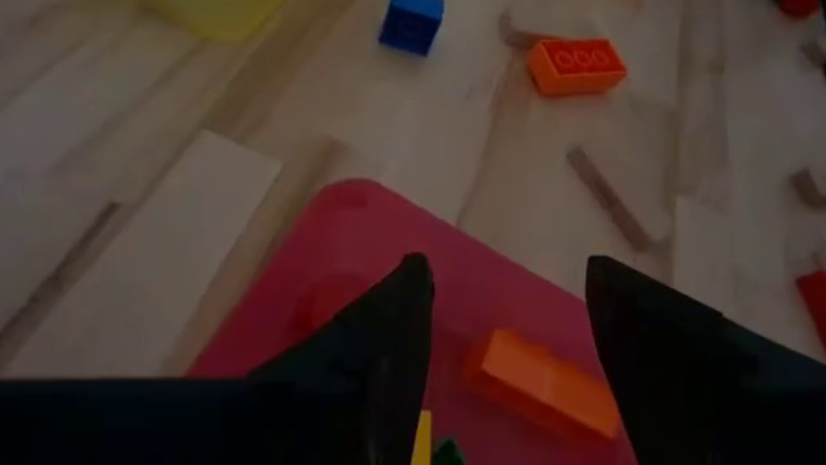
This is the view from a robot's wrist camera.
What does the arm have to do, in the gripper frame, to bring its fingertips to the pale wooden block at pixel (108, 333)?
Shift 15.0 centimeters to the left, 5.9 centimeters down and 6.2 centimeters forward.
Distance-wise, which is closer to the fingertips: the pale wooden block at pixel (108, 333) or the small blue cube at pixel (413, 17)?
Nearer: the pale wooden block
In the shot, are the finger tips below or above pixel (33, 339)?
In the shot, the finger tips are above pixel (33, 339).
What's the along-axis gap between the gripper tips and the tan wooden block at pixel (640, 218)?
Something like 18.0 centimeters.
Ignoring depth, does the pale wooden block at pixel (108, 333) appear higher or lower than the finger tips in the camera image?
In the camera image, the pale wooden block at pixel (108, 333) appears lower than the finger tips.
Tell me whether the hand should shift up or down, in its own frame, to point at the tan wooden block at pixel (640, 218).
For pointing at the tan wooden block at pixel (640, 218), the required vertical shift in the end effector's frame is down.
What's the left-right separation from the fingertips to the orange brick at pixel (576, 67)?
Just about 6.2 centimeters to the right.
